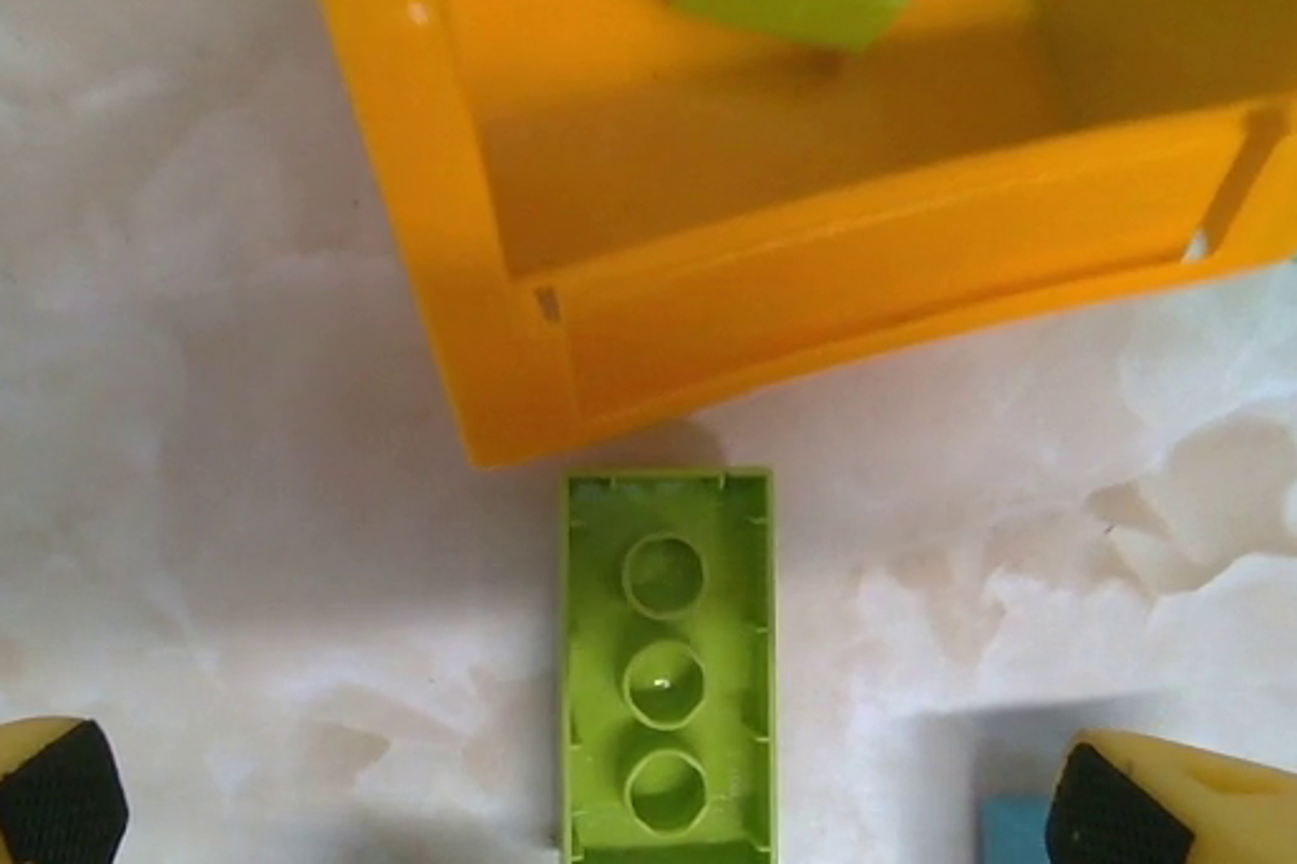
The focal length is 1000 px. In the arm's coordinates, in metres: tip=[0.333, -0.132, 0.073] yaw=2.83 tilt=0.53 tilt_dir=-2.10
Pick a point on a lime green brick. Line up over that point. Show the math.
Lime green brick: pixel (663, 683)
Going straight down, the gripper lands at: (529, 655)
Offset right in the image ≈ 0.019 m
Offset up in the image ≈ -0.002 m
Image right, in the arm's axes = (cos(yaw), sin(yaw)) = (cos(2.83), sin(2.83)) = (-0.952, 0.307)
Image up, in the arm's axes = (-sin(yaw), cos(yaw)) = (-0.307, -0.952)
Move = offset right × image right + offset up × image up = 0.019 × (-0.952, 0.307) + (-0.002) × (-0.307, -0.952) = (-0.017, 0.008) m
Target = tip + move = (0.333, -0.132) + (-0.017, 0.008) = (0.316, -0.124) m
Length of the move = √((-0.017)² + 0.008²) = 0.019 m
Lined up already (within 0.02 m)? 0.019 < 0.02, so yes
